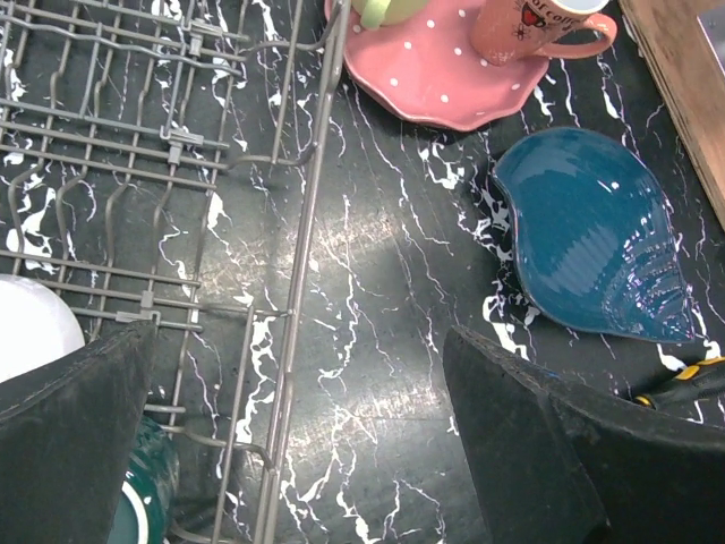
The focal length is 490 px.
(1) Does a move to the right take the gripper toward the dish rack at (48, 164)? Answer in JSON.
Solution: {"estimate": false}
(2) The pink dotted plate at (418, 68) stays put; if you carried the dish rack at (48, 164) there, would you move it right or left across the image? Answer in JSON.
Solution: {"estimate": "right"}
(3) Picture-wise, does getting the dish rack at (48, 164) to the pink dotted plate at (418, 68) require moving it down or up? Answer in JSON.
Solution: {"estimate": "up"}
